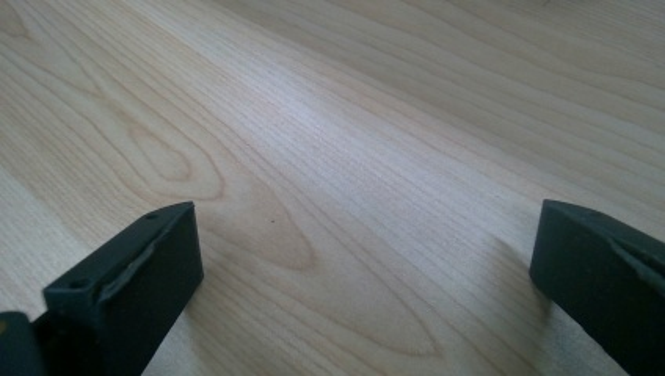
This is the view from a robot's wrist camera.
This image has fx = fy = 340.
Query: Please estimate how far the point at (x=141, y=52) lies from the point at (x=361, y=213). Measure in centimetres. Tell me briefly.
Result: Straight-line distance, the point at (x=141, y=52) to the point at (x=361, y=213): 14.1 cm.
Query: Does the point at (x=471, y=206) sit beyond the 30 cm mark from the camera? True or false?
Result: False
Query: Distance, the point at (x=438, y=88) to the point at (x=378, y=262)? Measure in centimetres. Tell me briefly.
Result: A string stretched from the point at (x=438, y=88) to the point at (x=378, y=262) would measure 9.0 cm.
Query: Find the depth of the point at (x=378, y=262). Measure in centimetres. Tell me briefly.
Result: Along the camera's viewing axis, the point at (x=378, y=262) is 12.3 cm out.
Query: what is distance of the point at (x=438, y=88) to the camera
Measure in centimetres. Tell me briefly.
Result: The point at (x=438, y=88) sits 16.2 cm from the camera.
Query: quick q: the point at (x=361, y=213) under 30 cm from the cam? True or false?
Result: True
